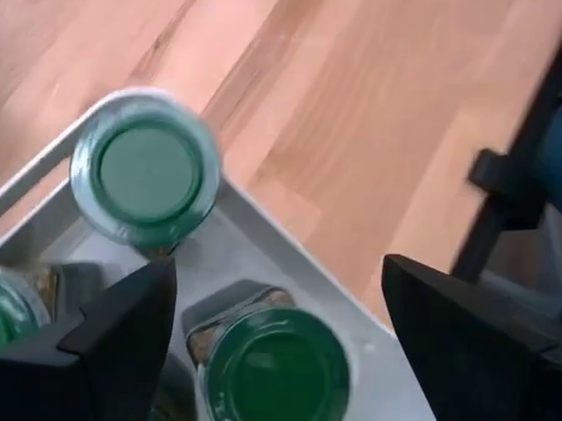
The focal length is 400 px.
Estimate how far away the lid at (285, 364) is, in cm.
13.5
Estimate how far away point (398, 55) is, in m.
0.265
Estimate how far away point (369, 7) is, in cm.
26.6
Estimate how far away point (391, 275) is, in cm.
10.0
